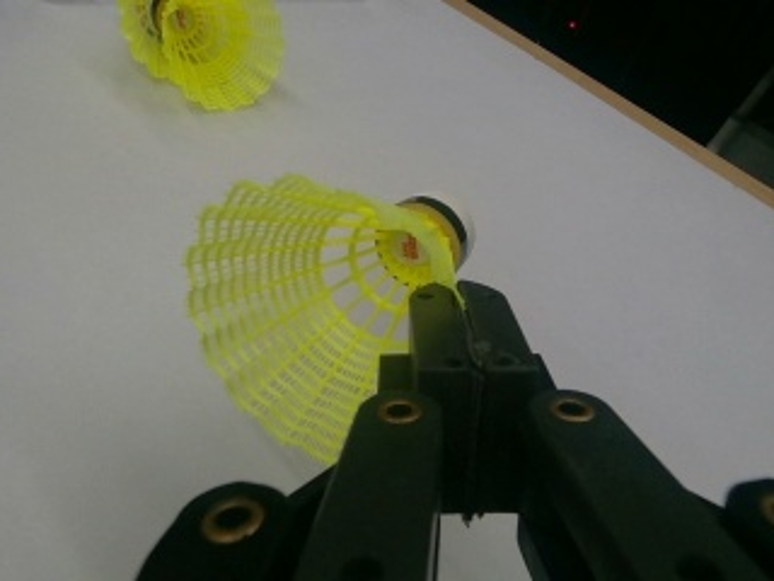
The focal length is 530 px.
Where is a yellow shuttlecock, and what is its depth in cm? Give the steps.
Location: (206, 42)
Opposite edges: (134, 54), (281, 54)
Size in the image = 281 - 134 = 147 px
Physical size: about 7.5 cm
Distance from the camera = focal length * physical size / size in the image = 530 * 7.5 / 147 = 27.0 cm
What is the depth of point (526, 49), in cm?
54.8
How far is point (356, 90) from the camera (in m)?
0.34
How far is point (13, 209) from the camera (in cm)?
19.8
